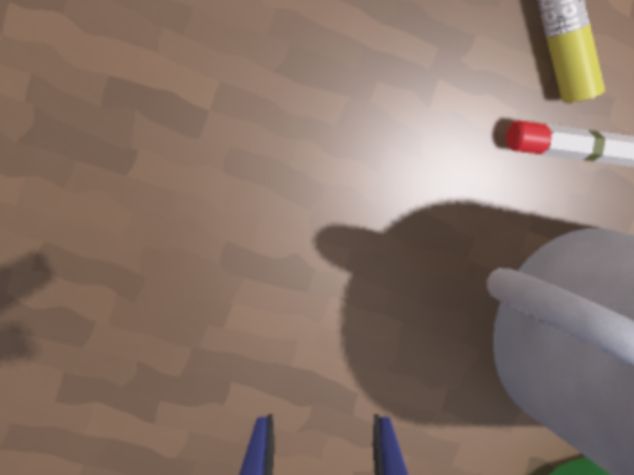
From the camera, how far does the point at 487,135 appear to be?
25.6cm

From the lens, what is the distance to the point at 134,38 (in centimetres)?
21.9

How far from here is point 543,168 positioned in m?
0.264

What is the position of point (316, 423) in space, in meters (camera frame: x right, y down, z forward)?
(0.000, 0.065, 0.256)

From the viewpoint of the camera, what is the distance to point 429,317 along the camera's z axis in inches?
10.30

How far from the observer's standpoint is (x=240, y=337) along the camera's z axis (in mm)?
244

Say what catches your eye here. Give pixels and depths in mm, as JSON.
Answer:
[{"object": "battery", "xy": [566, 24], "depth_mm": 242}]

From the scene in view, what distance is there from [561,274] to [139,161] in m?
0.144

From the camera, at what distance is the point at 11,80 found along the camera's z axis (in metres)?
0.212

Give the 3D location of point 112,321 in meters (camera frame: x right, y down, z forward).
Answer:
(-0.064, 0.026, 0.231)

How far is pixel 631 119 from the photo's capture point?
27.1 cm

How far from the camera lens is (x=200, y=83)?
22.6 cm
